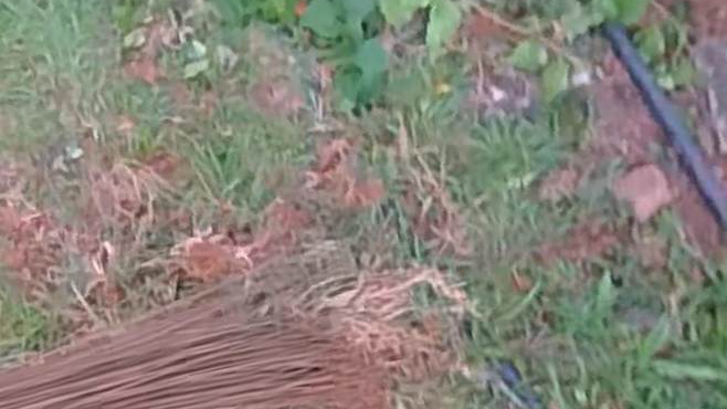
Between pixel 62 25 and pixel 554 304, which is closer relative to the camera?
pixel 554 304

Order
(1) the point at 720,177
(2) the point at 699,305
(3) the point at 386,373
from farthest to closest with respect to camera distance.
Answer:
(1) the point at 720,177
(2) the point at 699,305
(3) the point at 386,373

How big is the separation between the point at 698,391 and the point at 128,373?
635 mm

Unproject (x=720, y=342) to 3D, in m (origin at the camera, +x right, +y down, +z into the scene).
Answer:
(0.381, 0.155, 1.055)

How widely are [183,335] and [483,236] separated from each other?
1.562 feet

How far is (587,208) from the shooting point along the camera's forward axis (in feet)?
3.732

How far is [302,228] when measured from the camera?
1054 millimetres

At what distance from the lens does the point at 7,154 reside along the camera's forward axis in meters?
1.158

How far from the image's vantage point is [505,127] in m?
1.216

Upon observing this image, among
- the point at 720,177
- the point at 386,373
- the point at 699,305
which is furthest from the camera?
the point at 720,177

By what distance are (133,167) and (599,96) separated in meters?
0.618

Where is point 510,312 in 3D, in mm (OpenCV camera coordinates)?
(158, 122, 1023)

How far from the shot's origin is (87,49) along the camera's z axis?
4.083 feet

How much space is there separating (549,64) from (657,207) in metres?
0.249

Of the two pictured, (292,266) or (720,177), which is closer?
(292,266)

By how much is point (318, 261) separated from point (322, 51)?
0.355m

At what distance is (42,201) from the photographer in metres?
1.091

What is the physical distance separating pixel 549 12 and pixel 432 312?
52.5 cm

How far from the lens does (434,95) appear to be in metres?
1.214

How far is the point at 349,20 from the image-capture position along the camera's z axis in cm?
123.8

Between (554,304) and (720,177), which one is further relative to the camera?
(720,177)

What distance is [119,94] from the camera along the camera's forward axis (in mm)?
1201

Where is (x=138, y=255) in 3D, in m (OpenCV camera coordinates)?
(-0.263, 0.059, 1.001)
